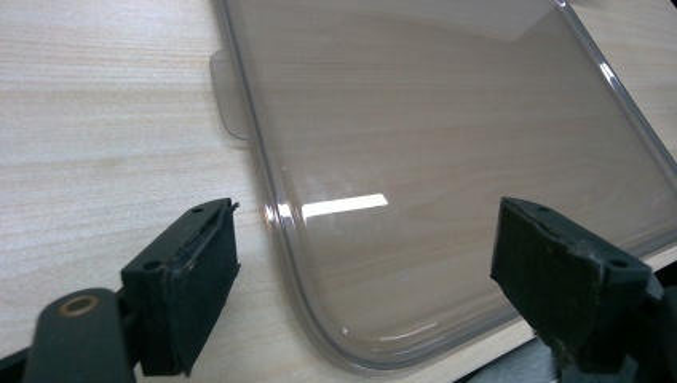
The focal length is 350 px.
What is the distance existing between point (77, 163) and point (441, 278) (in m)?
0.143

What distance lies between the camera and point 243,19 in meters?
0.166

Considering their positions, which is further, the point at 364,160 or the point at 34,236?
the point at 364,160

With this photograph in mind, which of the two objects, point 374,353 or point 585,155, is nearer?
point 374,353

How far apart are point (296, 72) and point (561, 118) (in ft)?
0.687

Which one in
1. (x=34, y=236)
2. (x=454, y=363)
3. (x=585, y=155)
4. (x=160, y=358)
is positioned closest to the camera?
(x=160, y=358)

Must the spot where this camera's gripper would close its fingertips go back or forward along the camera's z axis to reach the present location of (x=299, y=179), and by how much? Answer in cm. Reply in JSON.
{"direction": "forward", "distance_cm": 3.0}

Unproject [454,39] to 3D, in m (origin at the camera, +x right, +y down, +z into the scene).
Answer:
(0.083, -0.107, 0.242)

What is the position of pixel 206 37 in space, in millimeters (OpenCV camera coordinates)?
(-58, -68, 153)

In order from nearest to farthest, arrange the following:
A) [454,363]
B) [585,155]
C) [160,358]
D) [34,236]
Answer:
[160,358], [34,236], [454,363], [585,155]

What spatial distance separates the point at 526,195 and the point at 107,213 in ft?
0.675

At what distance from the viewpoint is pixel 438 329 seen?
0.139 metres

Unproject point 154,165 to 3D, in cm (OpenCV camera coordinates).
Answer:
(-6.4, -0.9, 12.1)

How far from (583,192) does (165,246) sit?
25.6cm

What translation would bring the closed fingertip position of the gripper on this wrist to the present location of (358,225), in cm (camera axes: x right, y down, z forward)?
(-0.2, 0.8, 3.2)

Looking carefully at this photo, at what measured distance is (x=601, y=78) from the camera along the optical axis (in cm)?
32.6

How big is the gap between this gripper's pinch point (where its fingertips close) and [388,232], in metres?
0.040

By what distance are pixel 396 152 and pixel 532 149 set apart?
11.1 centimetres

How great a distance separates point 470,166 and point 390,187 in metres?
0.058

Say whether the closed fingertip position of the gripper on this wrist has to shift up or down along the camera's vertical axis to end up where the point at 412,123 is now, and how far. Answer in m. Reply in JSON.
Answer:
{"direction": "up", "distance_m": 0.043}

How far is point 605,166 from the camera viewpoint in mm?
256

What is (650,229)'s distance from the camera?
0.806ft

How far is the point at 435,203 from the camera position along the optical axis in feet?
0.547

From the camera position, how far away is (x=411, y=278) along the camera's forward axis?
0.472 ft

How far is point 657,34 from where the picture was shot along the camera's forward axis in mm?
440

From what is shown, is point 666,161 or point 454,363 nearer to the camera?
point 454,363

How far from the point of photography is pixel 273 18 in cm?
17.4
